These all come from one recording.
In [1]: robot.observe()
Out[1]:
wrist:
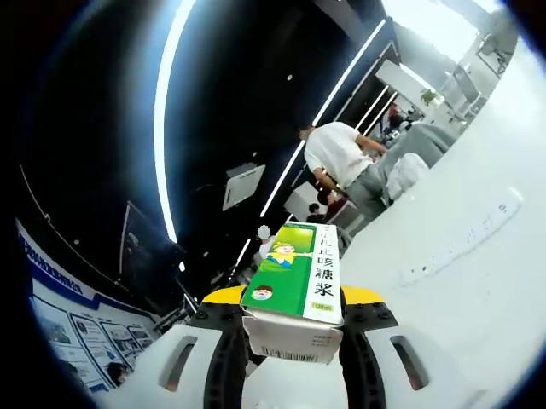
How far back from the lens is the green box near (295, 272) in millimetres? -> Around 108 mm.
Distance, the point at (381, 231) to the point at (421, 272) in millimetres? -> It's about 441 mm.
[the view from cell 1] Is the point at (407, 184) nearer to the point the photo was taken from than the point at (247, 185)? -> yes
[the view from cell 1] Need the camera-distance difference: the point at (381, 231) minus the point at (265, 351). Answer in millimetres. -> by 618 mm
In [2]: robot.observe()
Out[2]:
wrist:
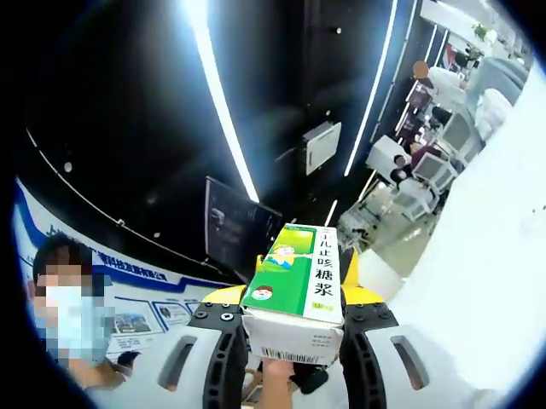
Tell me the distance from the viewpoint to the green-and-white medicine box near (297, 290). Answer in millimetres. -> 93 mm, roughly.
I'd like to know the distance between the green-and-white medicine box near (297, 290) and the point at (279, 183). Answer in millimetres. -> They're about 3554 mm apart.
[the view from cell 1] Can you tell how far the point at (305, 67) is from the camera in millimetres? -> Close to 2528 mm.
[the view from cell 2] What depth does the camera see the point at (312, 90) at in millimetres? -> About 2463 mm.
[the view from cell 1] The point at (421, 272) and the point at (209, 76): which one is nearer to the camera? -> That would be the point at (421, 272).
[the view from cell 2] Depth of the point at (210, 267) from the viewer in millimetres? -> Looks like 3970 mm.
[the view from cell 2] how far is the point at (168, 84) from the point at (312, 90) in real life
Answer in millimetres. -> 2132 mm or so.
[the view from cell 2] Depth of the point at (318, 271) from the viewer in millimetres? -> It's 110 mm away.
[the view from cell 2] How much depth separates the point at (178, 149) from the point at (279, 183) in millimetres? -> Looks like 1766 mm.
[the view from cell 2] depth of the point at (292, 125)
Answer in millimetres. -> The point at (292, 125) sits about 2785 mm away.
